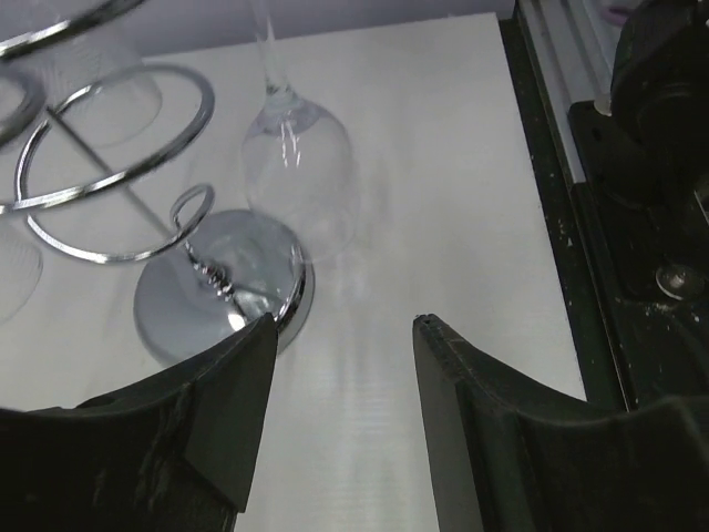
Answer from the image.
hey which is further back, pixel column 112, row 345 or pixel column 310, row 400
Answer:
Farther: pixel column 112, row 345
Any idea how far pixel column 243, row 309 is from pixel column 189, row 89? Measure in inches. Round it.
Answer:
roughly 13 in
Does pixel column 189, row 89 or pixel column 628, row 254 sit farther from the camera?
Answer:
Pixel column 189, row 89 lies farther out.
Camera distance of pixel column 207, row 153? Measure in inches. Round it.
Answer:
17 in.
